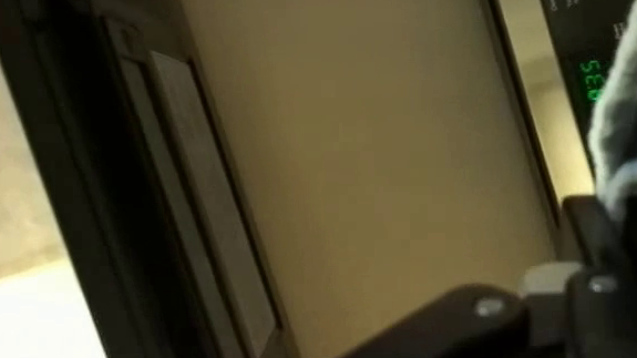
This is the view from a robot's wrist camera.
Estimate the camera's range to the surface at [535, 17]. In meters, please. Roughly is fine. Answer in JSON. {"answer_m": 0.65}
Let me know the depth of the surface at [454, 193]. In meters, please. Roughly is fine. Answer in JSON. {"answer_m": 0.72}
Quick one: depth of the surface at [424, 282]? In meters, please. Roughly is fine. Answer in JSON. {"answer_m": 0.73}
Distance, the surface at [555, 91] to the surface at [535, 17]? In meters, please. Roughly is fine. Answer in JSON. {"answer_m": 0.06}
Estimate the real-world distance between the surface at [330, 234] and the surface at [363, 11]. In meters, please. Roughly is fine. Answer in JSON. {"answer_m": 0.20}
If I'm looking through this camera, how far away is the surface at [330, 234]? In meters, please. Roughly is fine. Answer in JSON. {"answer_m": 0.74}
